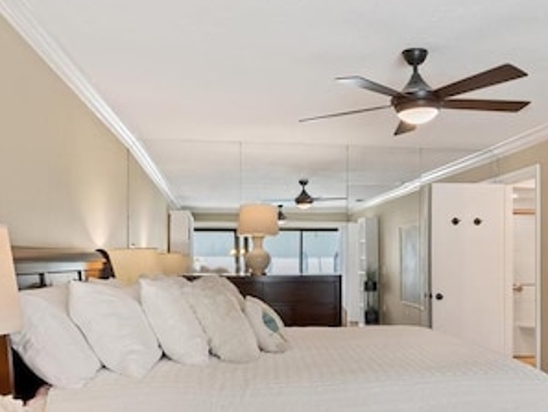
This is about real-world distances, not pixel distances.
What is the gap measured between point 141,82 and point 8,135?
4.27 ft

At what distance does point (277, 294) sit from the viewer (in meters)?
5.33

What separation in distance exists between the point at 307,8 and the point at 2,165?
1499 mm

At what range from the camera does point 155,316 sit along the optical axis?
2.47 meters

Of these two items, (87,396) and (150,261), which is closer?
(87,396)

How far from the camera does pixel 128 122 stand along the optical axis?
4868 mm

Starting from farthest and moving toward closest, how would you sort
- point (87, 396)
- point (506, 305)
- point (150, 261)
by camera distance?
1. point (506, 305)
2. point (150, 261)
3. point (87, 396)

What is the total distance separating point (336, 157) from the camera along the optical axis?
19.1 ft

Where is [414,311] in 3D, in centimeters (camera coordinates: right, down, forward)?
(144, 108, 570)

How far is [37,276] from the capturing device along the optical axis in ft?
8.65

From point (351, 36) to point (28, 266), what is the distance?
1.88 metres

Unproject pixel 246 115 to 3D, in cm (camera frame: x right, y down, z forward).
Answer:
(-20, -70, 463)

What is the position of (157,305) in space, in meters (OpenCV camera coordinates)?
(-0.49, 0.43, 2.48)

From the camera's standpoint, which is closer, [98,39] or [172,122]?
[98,39]

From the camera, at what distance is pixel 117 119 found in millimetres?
4667

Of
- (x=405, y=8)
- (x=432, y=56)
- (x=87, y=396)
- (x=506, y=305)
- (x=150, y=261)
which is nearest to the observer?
(x=87, y=396)

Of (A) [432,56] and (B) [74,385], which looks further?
(A) [432,56]

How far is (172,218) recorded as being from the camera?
6.62m

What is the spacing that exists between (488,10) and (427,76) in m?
0.97

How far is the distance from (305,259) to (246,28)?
309 cm

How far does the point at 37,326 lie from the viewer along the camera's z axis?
6.92 feet

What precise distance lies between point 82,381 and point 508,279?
4.71 m

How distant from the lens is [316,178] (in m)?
6.06
